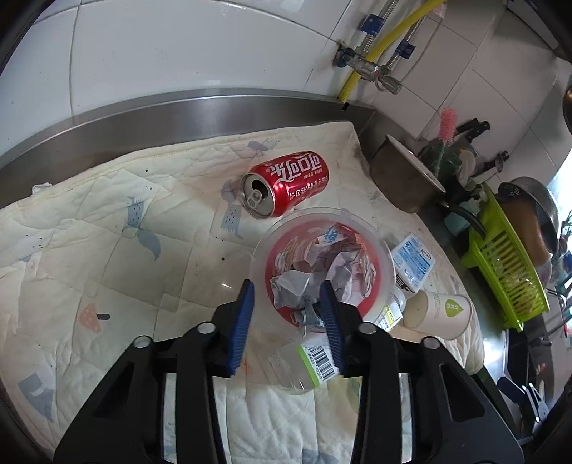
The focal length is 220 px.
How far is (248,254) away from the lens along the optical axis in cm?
22.9

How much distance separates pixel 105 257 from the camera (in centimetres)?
15.8

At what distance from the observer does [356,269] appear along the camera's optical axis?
137 millimetres

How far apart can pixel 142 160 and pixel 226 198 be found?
0.376 ft

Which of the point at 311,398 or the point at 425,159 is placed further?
the point at 425,159

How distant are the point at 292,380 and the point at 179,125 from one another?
249 mm

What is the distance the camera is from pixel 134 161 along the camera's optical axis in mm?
166

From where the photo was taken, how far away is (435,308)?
21.0 centimetres

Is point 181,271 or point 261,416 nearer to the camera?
point 261,416

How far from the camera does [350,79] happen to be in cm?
35.5

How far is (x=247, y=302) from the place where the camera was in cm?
9.9

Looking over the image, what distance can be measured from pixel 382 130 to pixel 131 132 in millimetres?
582

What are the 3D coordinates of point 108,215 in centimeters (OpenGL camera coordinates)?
(-18.3, 1.5, -16.9)

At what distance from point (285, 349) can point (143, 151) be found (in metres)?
0.214

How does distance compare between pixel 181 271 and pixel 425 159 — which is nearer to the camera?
pixel 181 271

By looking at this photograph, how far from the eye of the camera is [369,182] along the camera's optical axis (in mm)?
440

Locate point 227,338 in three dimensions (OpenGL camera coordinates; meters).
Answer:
(-0.022, -0.039, -0.071)
